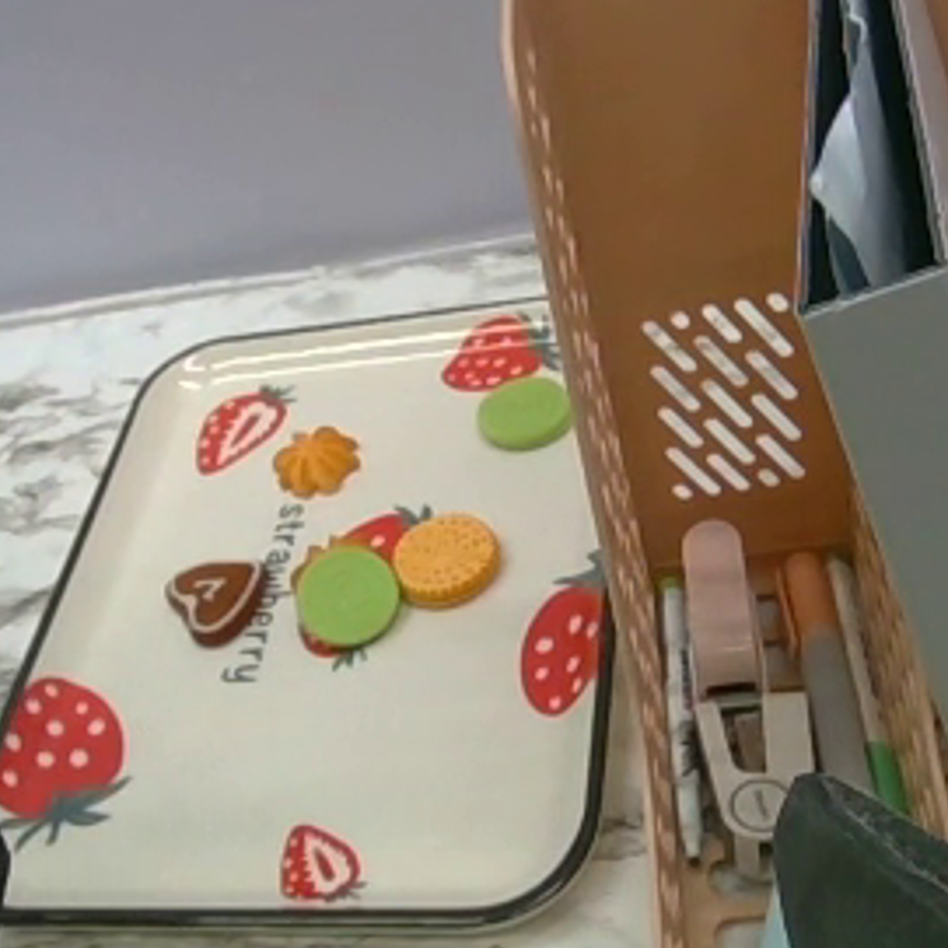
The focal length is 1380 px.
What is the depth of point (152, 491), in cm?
69.3
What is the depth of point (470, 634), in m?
0.573
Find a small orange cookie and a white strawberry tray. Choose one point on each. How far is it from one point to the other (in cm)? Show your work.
Small orange cookie: pixel (453, 554), depth ≈ 59.4 cm
White strawberry tray: pixel (411, 778), depth ≈ 53.3 cm
Offset across the image ≈ 9.2 cm
Depth offset = 59.4 - 53.3 = 6.1 cm
Straight-line distance = sqrt(offset across the image^2 + depth offset^2) = sqrt(9.2^2 + 6.1^2) = 11.0 cm
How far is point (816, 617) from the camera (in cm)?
50.8
